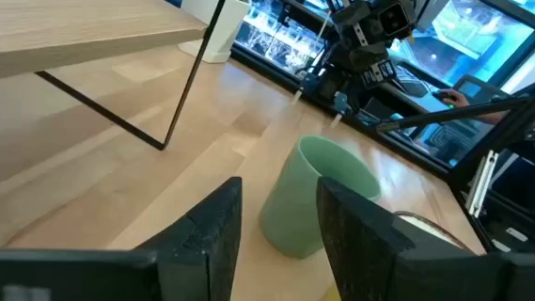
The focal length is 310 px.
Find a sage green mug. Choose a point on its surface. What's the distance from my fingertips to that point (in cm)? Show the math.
Where the fingertips would meet: pixel (278, 188), depth ≈ 11.0 cm
Sage green mug: pixel (319, 159), depth ≈ 33.4 cm
Forward = object depth − fingertip depth = 33.4 − 11.0 = 22.4 cm
Right of the fingertips ≈ 6.6 cm
Down from the fingertips ≈ 0.8 cm
Distance = √(forward² + right² + down²) = √(22.4² + 6.6² + 0.8²) = 23.4 cm
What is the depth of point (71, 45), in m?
0.145
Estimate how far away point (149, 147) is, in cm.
34.5
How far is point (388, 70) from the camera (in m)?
0.537
